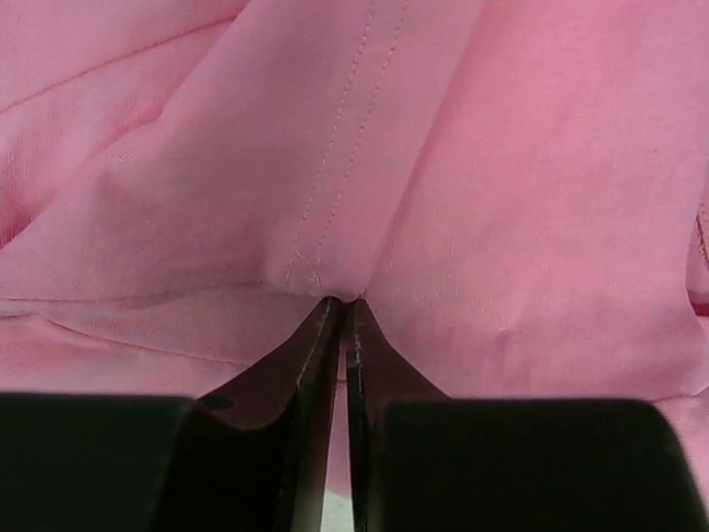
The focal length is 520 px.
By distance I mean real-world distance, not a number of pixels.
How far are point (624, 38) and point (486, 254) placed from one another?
0.063 metres

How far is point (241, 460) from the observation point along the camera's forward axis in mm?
54

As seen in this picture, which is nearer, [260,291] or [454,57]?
[454,57]

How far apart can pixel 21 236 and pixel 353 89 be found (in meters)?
0.089

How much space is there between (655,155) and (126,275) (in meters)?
0.141

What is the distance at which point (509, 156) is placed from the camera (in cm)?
13.3

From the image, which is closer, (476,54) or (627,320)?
(476,54)

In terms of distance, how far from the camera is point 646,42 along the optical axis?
4.73 inches

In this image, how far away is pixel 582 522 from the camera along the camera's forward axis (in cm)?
3.0

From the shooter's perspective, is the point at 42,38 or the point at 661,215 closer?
the point at 42,38

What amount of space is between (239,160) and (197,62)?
2.4 cm

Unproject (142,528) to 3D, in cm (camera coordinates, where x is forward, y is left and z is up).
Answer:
(3.4, 1.4, -1.7)

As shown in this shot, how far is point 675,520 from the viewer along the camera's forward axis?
30mm

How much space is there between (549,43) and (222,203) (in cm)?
9.0

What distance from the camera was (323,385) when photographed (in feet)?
0.348

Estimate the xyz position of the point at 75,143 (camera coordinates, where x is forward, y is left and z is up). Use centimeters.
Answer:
(12.5, 6.8, 3.0)

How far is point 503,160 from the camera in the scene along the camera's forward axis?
5.26 inches

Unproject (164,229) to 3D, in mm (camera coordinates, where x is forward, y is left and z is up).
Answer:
(130, 48, 9)

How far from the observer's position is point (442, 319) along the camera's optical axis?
0.488 ft

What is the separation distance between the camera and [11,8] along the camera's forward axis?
0.113 metres
